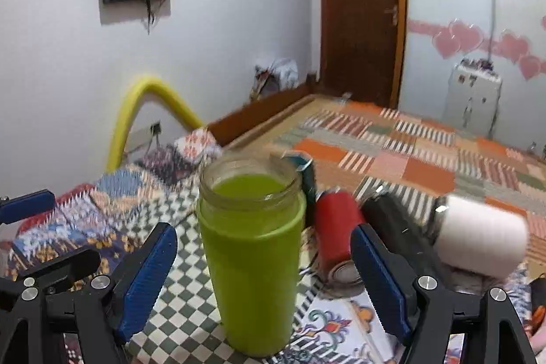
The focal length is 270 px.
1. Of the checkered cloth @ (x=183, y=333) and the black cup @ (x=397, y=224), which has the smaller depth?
the checkered cloth
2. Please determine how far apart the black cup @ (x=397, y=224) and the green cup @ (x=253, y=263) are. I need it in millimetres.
201 mm
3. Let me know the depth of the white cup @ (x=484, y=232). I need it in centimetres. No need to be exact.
21 cm
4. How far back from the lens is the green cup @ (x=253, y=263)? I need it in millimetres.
131 mm
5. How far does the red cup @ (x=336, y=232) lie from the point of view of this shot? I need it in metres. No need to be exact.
0.26 m
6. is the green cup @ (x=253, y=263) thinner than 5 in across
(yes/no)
yes
